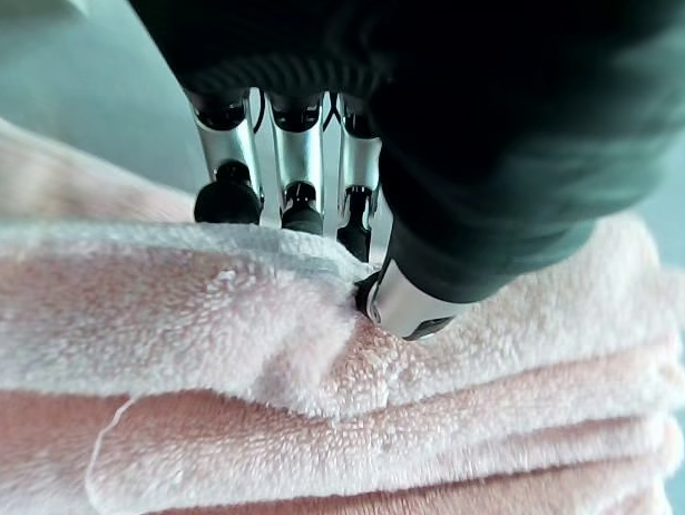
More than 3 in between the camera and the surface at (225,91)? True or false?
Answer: true
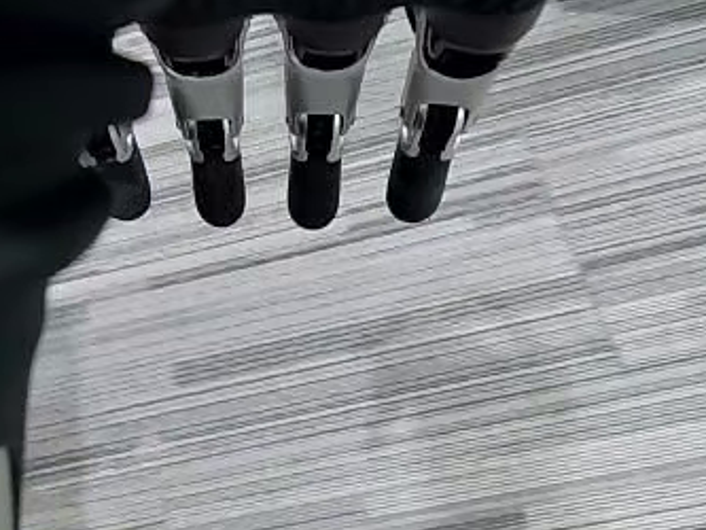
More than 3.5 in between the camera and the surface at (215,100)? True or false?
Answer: true
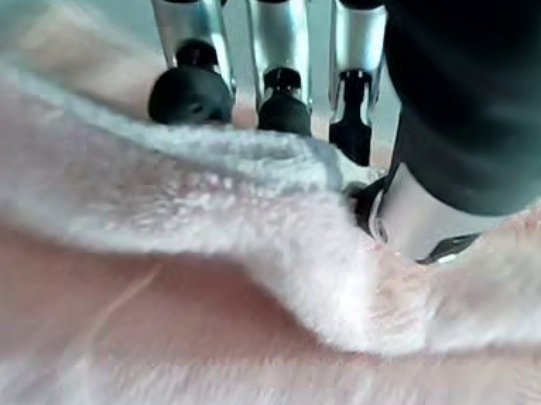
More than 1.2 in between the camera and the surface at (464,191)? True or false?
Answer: true
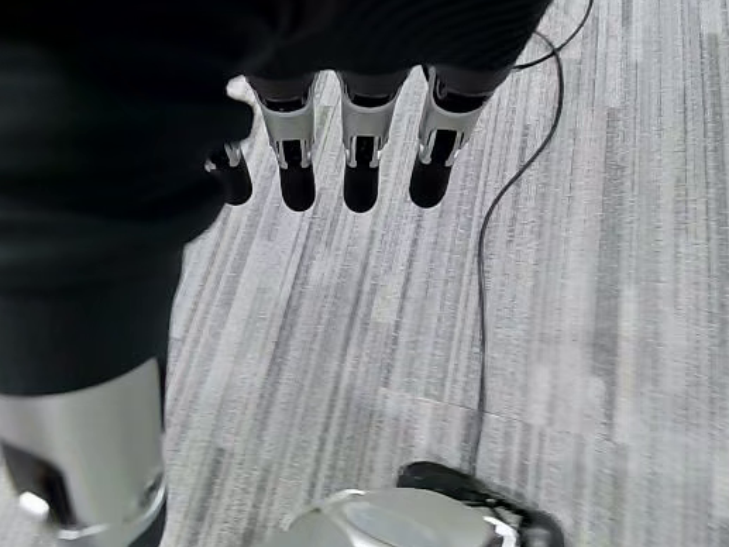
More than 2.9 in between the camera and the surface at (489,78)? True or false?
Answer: true
